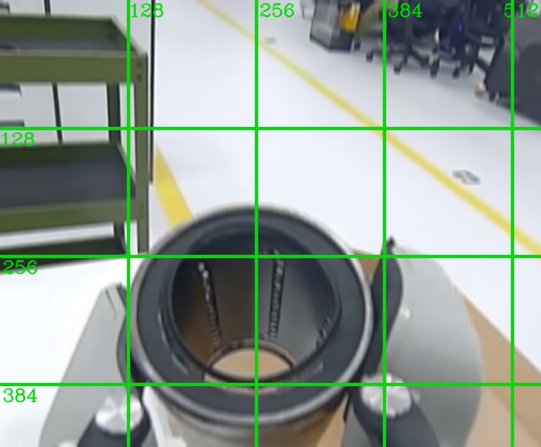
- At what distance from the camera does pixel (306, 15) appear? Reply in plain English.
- The distance from the camera to pixel (306, 15) comes out to 17.3 feet.
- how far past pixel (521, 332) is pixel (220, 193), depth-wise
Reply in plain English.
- From the viewpoint, pixel (220, 193) is farther than pixel (521, 332) by approximately 1.8 feet.
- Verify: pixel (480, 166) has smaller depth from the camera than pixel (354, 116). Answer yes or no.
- Yes.
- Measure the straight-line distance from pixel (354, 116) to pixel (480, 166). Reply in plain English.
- The vector from pixel (354, 116) to pixel (480, 166) has a length of 2.7 feet.
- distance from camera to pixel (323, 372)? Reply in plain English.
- The picture puts pixel (323, 372) at a depth of 0.3 feet.
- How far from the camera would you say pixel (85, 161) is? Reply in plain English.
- Pixel (85, 161) has a depth from the camera of 4.4 feet.
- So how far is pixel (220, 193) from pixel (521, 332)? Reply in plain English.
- The estimated distance from pixel (521, 332) to pixel (220, 193) is 4.1 feet.
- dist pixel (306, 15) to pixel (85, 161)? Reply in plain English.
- Measured in 3D, the distance from pixel (306, 15) to pixel (85, 161) is 14.6 feet.
